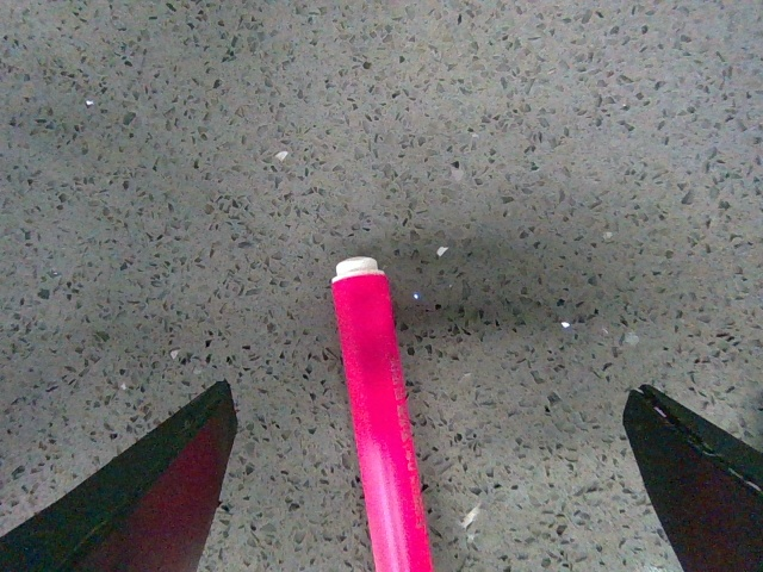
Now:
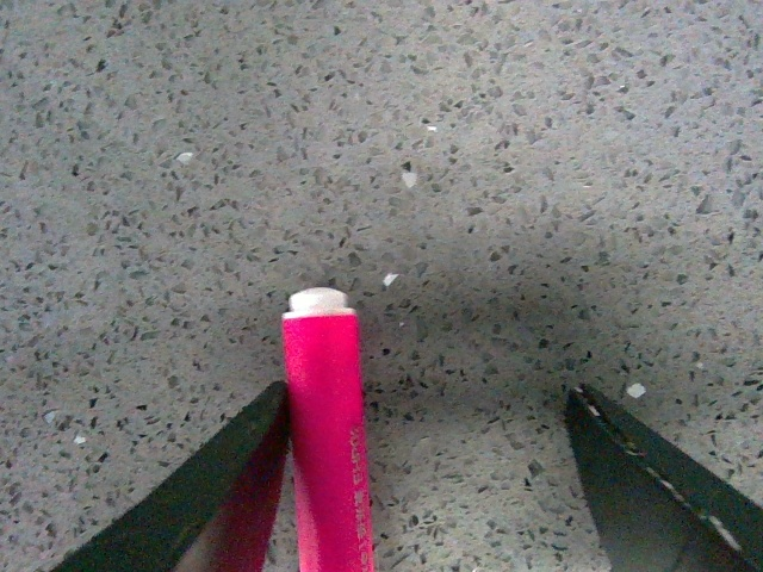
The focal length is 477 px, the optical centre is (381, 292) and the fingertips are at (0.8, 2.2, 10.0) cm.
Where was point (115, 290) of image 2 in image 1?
[226, 256]
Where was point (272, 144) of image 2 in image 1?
[350, 146]
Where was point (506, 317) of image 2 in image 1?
[531, 282]
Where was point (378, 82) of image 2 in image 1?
[434, 99]
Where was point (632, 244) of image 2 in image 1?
[631, 227]
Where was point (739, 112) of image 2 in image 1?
[716, 126]
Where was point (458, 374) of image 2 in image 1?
[494, 324]
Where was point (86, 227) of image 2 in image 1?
[204, 207]
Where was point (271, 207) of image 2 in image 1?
[349, 194]
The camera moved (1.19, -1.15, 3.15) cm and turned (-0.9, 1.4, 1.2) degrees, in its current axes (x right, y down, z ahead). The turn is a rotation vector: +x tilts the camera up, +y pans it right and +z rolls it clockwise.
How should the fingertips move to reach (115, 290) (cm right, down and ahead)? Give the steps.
Same point in image 1: (226, 256)
Lens distortion: small
Corrected for the turn = (226, 256) rotated by (0.9, -1.4, -1.2) degrees = (212, 252)
Shift in x = 212 - 115 = 97 px
Pixels from centre = 212 - 381 = -169 px
Depth = (focal length * move right - pixels from centre * move ahead) / shift = (477 * 1.19 - (-169) * 3.15) / 97 = (567.63 - (-532.35)) / 97 = 1099.98 / 97 = 11.3 cm
Right of the camera = (x - centre x) * depth / focal length = (115 - 381) * 11.3 / 477 = -6.3 cm
Down from the camera = (y - centre y) * depth / focal length = (290 - 292) * 11.3 / 477 = 0.0 cm
From the fingertips = (right, down, depth) - fingertips = (-6.3, 0.0, 11.3) - (0.8, 2.2, 10.0) = (-7.1, -2.2, 1.3) cm
Between the fingers? no
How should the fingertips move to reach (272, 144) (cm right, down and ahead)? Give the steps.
Same point in image 1: (350, 146)
Lens distortion: small
Corrected for the turn = (350, 146) rotated by (0.9, -1.4, -1.2) degrees = (335, 138)
Shift in x = 335 - 272 = 63 px
Pixels from centre = 335 - 381 = -46 px
Depth = (focal length * move right - pixels from centre * move ahead) / shift = (477 * 1.19 - (-46) * 3.15) / 63 = (567.63 - (-144.9)) / 63 = 712.53 / 63 = 11.3 cm
Right of the camera = (x - centre x) * depth / focal length = (272 - 381) * 11.3 / 477 = -2.6 cm
Down from the camera = (y - centre y) * depth / focal length = (144 - 292) * 11.3 / 477 = -3.5 cm
From the fingertips = (right, down, depth) - fingertips = (-2.6, -3.5, 11.3) - (0.8, 2.2, 10.0) = (-3.4, -5.7, 1.3) cm
Between the fingers? no
